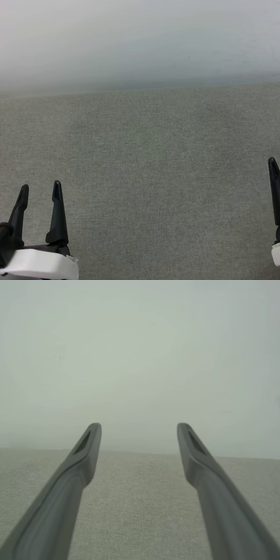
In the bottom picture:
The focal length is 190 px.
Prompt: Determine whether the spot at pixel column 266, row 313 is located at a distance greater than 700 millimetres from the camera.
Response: no

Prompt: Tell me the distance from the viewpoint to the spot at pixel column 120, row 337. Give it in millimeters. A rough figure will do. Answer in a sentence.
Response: The camera sees the spot at pixel column 120, row 337 at a depth of 589 millimetres.

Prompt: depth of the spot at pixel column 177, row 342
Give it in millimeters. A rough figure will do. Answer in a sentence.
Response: From the viewpoint of this photo, the spot at pixel column 177, row 342 is 572 millimetres away.

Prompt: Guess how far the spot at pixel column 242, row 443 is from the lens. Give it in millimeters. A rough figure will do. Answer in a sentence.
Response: The spot at pixel column 242, row 443 is at a depth of 644 millimetres.

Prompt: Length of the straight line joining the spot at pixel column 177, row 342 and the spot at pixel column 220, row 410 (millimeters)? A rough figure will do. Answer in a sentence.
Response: A straight line from the spot at pixel column 177, row 342 to the spot at pixel column 220, row 410 would be 257 millimetres long.

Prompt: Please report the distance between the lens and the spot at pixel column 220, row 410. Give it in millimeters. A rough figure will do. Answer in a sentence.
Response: The camera is separated from the spot at pixel column 220, row 410 by 619 millimetres.

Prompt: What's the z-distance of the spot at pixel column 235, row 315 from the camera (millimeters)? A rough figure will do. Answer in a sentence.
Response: The camera sees the spot at pixel column 235, row 315 at a depth of 530 millimetres.

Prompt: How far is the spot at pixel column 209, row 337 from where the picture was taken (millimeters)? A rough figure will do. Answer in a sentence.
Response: The distance between the camera and the spot at pixel column 209, row 337 comes out to 556 millimetres.

